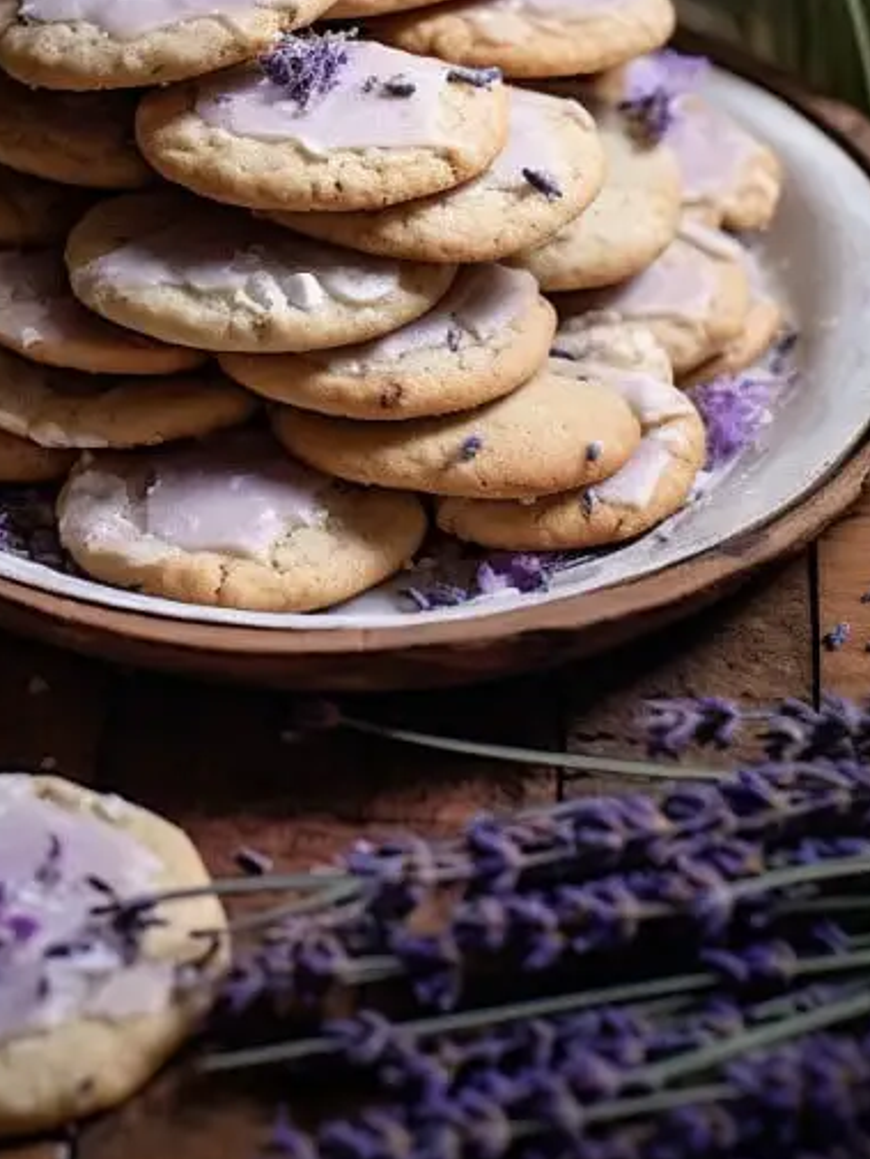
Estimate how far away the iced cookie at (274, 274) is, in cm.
76.9
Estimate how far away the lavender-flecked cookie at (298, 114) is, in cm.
77.3
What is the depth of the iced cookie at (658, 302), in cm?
82.6
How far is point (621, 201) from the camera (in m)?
0.814
